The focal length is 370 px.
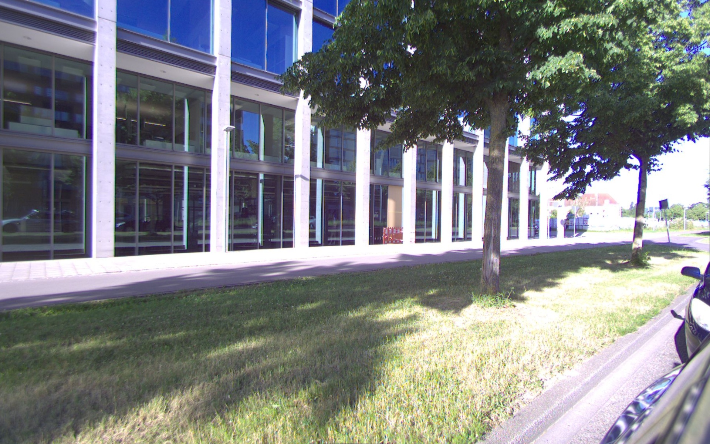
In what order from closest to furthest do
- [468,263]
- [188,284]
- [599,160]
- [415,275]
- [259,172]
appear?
1. [188,284]
2. [415,275]
3. [468,263]
4. [599,160]
5. [259,172]

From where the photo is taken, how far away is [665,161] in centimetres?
1291

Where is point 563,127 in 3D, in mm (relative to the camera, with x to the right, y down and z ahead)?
(8034, -3264, 13818)

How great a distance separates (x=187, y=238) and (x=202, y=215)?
6.38 feet

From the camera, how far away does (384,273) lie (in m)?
10.0

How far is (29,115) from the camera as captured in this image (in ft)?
62.3

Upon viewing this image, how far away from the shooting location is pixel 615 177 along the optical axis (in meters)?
15.4

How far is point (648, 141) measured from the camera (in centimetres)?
1283

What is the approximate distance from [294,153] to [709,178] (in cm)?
4693

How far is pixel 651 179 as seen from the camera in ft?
42.2

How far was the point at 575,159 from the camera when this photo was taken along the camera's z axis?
44.5 ft

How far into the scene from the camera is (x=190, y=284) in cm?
795

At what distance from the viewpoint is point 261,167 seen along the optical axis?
55.9ft

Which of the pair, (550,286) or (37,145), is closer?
(550,286)

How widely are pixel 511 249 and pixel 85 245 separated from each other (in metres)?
19.4

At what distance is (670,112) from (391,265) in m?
10.2

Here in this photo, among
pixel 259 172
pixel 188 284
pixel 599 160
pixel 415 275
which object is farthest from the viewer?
pixel 259 172

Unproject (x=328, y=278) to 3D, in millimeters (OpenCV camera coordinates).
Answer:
(-566, 1477, 9353)

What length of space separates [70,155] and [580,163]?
58.7 feet

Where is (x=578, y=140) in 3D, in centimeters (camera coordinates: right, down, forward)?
(851, -276, 1368)

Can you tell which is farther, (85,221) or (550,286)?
(85,221)

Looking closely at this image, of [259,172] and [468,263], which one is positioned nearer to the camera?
[468,263]

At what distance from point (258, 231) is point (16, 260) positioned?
8.39m
